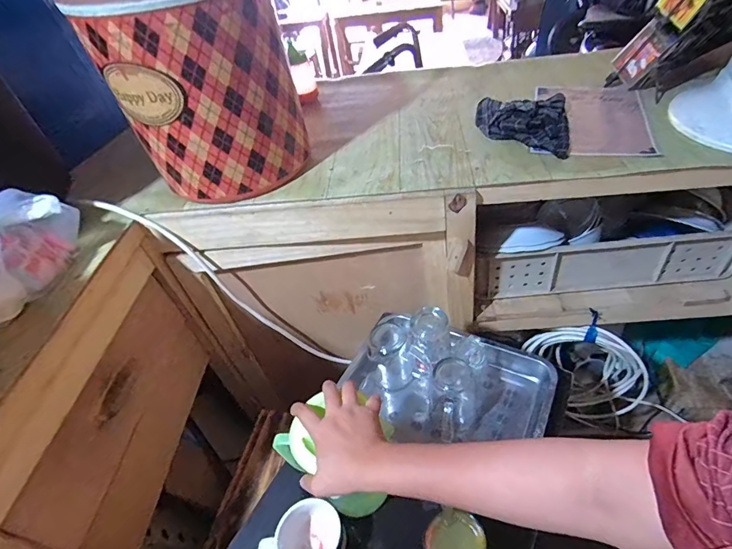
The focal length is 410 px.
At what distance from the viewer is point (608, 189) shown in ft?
2.15

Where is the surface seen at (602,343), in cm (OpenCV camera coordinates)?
(55.4, 16.0, 91.0)

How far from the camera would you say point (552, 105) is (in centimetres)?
79.2

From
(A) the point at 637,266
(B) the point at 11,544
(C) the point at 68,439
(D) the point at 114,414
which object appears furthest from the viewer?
(A) the point at 637,266

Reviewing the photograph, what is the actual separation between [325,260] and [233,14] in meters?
0.42

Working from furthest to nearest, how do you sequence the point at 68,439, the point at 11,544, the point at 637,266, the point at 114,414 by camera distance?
the point at 637,266
the point at 114,414
the point at 68,439
the point at 11,544

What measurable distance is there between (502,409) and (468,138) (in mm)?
514

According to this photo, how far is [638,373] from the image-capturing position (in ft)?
3.11

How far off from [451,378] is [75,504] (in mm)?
560

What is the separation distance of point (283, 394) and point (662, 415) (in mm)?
1127

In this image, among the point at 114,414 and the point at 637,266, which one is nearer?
the point at 114,414

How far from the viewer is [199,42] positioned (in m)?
0.57

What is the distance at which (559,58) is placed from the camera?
3.268 feet

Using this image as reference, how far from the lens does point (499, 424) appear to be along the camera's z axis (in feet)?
2.23

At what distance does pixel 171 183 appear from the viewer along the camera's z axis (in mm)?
747

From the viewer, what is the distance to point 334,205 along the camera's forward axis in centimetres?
71.0

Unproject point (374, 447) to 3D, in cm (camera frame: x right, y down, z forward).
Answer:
(1.1, 18.6, 44.6)

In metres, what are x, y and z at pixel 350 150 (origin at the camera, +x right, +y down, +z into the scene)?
(-0.027, -0.244, 0.819)

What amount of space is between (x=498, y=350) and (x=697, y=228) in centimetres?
52.7

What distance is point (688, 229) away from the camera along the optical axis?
857mm

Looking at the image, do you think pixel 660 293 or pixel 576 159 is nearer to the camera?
pixel 576 159

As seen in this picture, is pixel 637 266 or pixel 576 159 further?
pixel 637 266

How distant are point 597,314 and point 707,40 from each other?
613 millimetres
